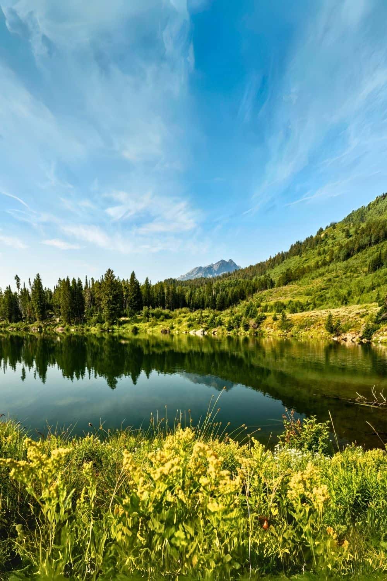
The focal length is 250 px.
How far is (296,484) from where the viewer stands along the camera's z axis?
2.63 m

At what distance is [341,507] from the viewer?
167 inches

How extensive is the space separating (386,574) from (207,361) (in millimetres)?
33403

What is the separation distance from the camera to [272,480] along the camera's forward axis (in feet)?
11.5

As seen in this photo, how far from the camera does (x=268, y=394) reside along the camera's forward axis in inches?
829

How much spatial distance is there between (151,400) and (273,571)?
742 inches

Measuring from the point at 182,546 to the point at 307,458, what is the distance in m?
7.03

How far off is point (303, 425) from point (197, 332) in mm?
64638

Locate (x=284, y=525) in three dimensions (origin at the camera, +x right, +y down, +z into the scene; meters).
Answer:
(1.07, 2.75, 2.89)

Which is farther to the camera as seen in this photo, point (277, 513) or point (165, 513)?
point (277, 513)

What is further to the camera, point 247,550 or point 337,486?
point 337,486

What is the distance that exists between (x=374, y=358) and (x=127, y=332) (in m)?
62.8

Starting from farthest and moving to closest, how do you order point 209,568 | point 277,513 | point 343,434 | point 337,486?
point 343,434, point 337,486, point 277,513, point 209,568

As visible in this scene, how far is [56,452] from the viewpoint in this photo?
2180 millimetres

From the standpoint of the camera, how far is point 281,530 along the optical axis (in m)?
2.75

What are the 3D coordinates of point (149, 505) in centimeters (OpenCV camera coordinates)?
(-35, 175, 200)

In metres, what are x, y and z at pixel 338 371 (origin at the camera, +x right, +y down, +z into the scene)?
(15.93, 8.91, 27.11)

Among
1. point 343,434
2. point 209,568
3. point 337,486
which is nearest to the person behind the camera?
point 209,568

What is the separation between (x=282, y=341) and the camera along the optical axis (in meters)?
52.1

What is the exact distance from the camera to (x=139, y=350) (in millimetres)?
43656

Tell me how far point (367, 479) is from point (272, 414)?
1285cm

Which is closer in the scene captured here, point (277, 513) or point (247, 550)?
point (247, 550)

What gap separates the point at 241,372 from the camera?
28828 mm
